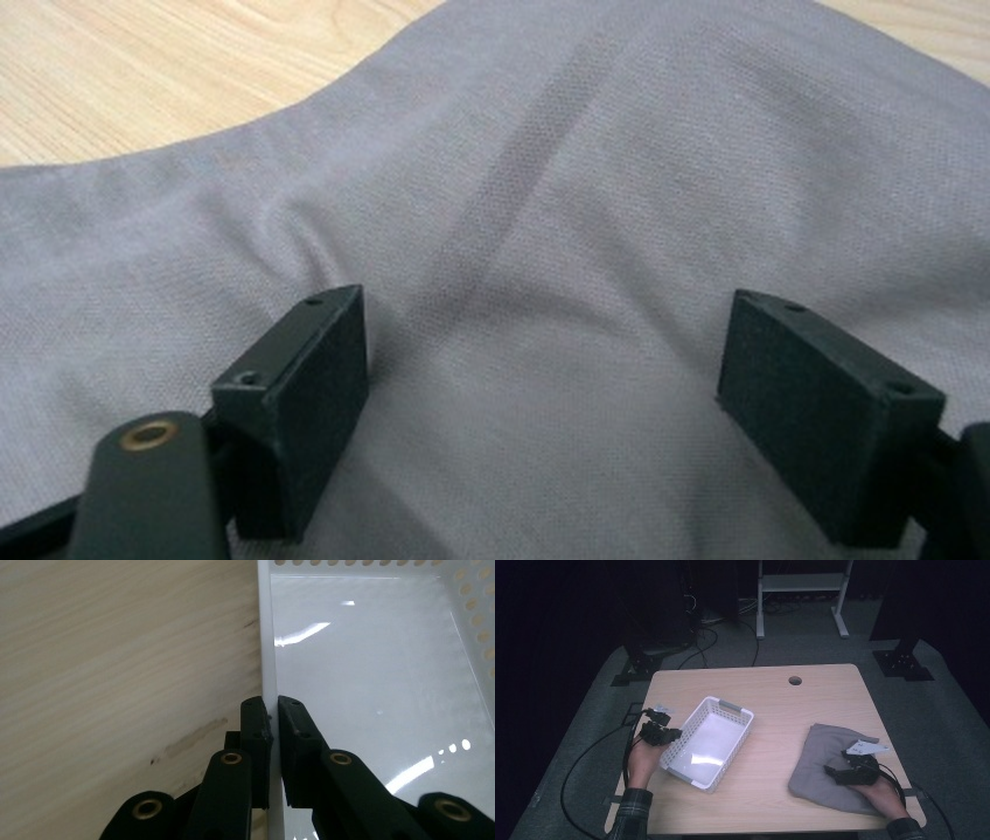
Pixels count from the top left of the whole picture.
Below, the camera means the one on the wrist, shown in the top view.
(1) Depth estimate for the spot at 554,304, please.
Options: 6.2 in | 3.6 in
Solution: 3.6 in
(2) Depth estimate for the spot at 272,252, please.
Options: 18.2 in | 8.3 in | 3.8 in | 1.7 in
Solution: 3.8 in
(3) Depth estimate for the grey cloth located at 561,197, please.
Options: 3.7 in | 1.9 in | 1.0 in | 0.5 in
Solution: 3.7 in
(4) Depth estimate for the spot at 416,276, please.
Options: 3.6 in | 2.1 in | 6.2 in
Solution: 3.6 in
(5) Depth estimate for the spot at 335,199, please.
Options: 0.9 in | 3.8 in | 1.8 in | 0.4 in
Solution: 3.8 in
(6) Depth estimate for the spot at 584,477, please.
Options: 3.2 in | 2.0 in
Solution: 3.2 in
